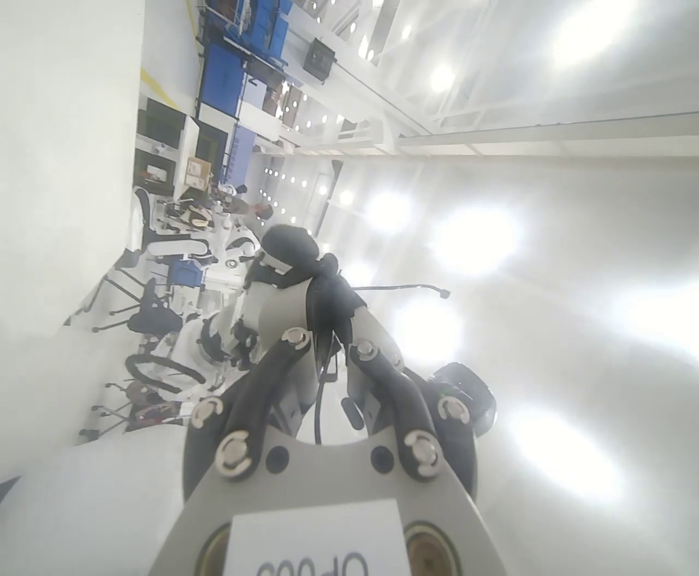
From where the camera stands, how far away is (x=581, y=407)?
2.686 metres

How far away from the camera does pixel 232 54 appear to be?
14.287 ft

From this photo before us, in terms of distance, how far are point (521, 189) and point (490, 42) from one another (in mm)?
2397

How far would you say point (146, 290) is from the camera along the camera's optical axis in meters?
2.664

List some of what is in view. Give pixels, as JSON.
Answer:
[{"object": "zip tie", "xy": [405, 285]}]

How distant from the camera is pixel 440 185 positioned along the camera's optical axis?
4313 mm

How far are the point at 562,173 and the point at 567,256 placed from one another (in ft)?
3.417

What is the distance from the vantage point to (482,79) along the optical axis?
380.3 centimetres

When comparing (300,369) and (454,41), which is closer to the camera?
(300,369)

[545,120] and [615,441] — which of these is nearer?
[615,441]

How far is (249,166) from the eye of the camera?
6314mm

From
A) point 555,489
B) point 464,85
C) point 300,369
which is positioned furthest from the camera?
point 464,85

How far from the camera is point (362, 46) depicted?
15.200ft

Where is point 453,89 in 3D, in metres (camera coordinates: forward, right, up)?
(4.240, 2.042, 3.421)

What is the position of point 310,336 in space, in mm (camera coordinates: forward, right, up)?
(97, -10, -20)

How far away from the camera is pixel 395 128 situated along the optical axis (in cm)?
517.1

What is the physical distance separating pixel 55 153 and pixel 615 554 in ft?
14.936

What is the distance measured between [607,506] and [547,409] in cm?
89.2
